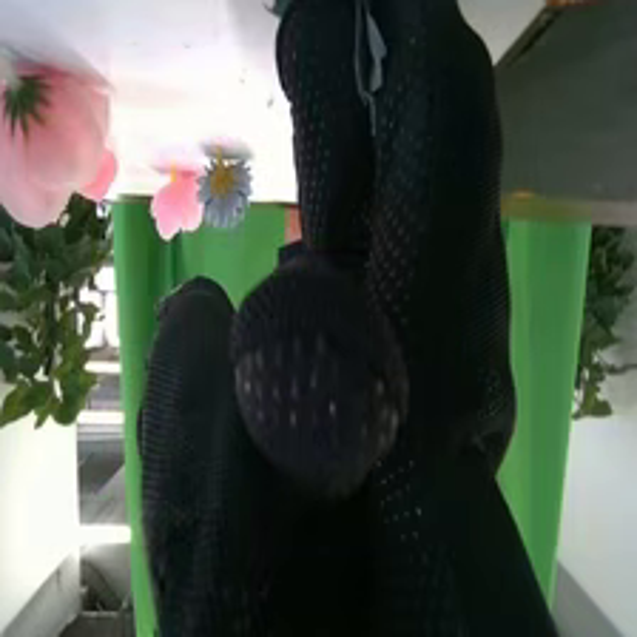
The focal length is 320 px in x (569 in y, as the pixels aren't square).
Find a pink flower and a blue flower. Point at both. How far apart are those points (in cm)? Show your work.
Pink flower: pixel (174, 209), depth ≈ 25.0 cm
Blue flower: pixel (226, 186), depth ≈ 20.3 cm
Gap across the image ≈ 5.4 cm
Depth gap = 25.0 − 20.3 = 4.7 cm
Distance = √(gap across the image² + depth gap²) = √(5.4² + 4.7²) = 7.2 cm
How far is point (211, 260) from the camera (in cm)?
136.9
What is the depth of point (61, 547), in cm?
302.1
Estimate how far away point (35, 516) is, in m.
2.72
